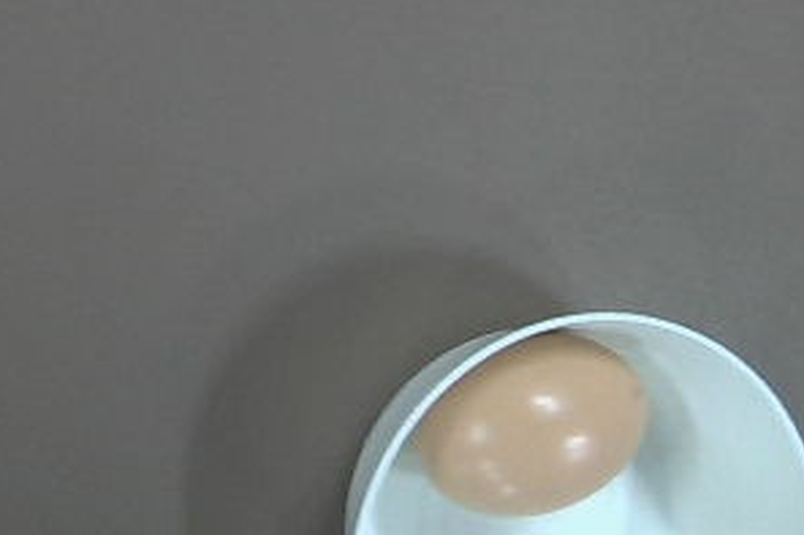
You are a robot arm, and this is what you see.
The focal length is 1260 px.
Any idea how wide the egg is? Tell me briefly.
5.5 centimeters, roughly.
